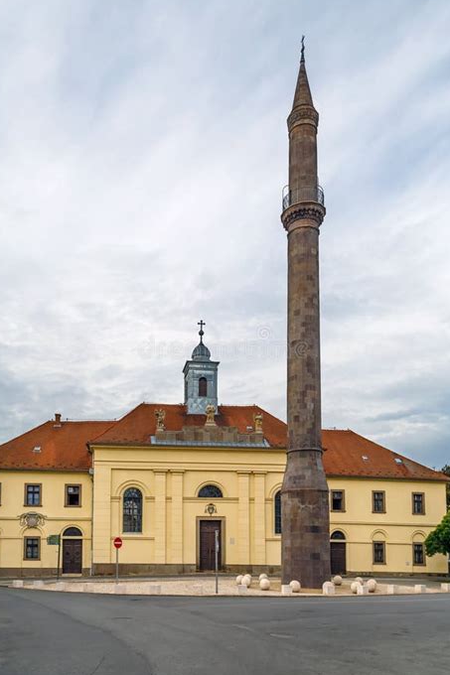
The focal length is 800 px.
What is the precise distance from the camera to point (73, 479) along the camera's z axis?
4670 centimetres

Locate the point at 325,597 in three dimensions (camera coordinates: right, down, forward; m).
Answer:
(3.68, 9.53, 29.28)

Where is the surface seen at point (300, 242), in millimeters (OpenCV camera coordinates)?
(3361, -4222, 35639)

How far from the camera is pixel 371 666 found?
12.8 metres

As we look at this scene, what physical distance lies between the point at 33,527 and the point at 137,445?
24.9ft

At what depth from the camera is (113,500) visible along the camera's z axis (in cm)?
4506

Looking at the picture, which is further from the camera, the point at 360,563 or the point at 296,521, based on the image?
the point at 360,563

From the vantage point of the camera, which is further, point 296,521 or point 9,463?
point 9,463

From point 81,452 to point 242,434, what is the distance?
9947mm

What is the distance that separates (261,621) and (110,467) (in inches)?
1074

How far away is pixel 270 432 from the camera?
4965 cm

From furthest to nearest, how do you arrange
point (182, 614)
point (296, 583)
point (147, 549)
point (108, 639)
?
1. point (147, 549)
2. point (296, 583)
3. point (182, 614)
4. point (108, 639)

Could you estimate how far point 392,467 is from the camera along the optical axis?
1995 inches

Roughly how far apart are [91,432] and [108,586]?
18760mm

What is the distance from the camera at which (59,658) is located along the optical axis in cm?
1299

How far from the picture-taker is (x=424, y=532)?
49.1 meters

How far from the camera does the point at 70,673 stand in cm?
1160

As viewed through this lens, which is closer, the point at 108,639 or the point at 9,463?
the point at 108,639

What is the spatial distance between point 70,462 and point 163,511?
21.6 feet

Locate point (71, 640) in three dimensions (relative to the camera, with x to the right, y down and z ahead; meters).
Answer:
(-2.94, 5.79, 15.24)

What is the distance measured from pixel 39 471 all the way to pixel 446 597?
2491 cm

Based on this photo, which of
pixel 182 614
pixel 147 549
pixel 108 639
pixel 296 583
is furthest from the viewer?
pixel 147 549

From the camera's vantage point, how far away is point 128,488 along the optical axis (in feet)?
149
